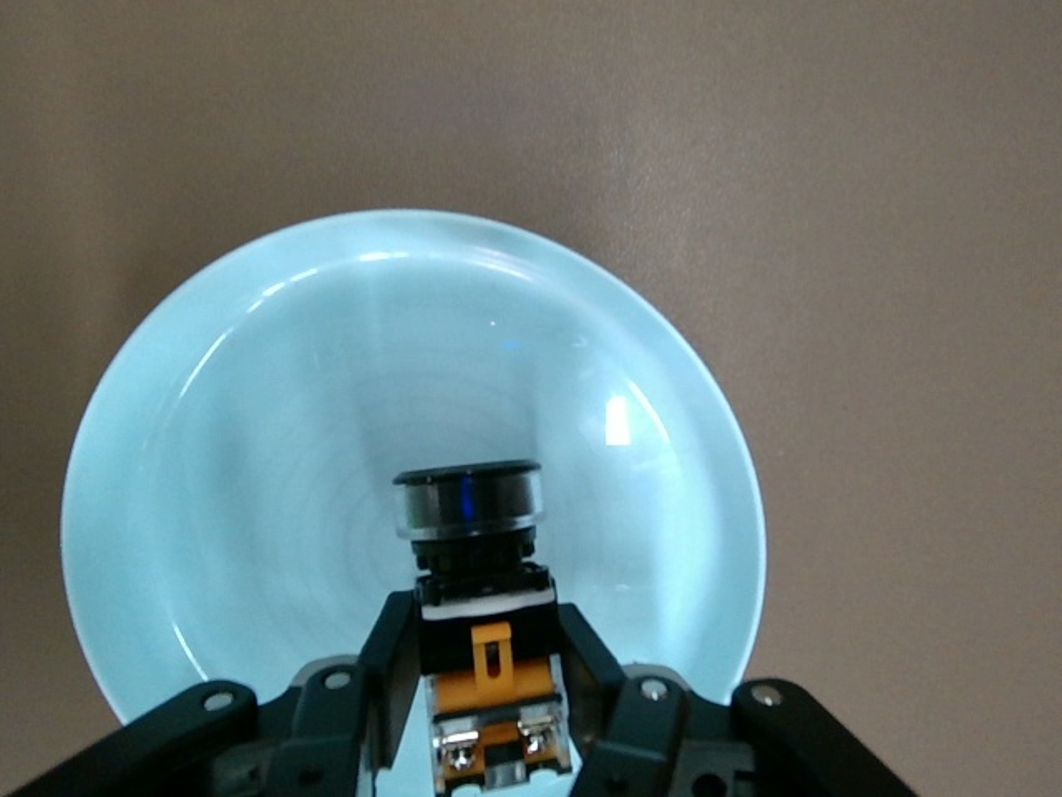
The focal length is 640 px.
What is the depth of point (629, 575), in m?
0.18
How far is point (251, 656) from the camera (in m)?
0.19
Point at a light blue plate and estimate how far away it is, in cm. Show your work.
Position in the image: (352, 349)
Endpoints: (69, 471), (745, 449)
Span in the image = √((745 - 69)² + (471 - 449)²) = 676 px
Real span ≈ 17.6 cm
Distance from the camera = focal length · real span / span in the image = 640 · 17.6 / 676 = 16.7 cm
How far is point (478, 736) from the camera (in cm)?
12.9
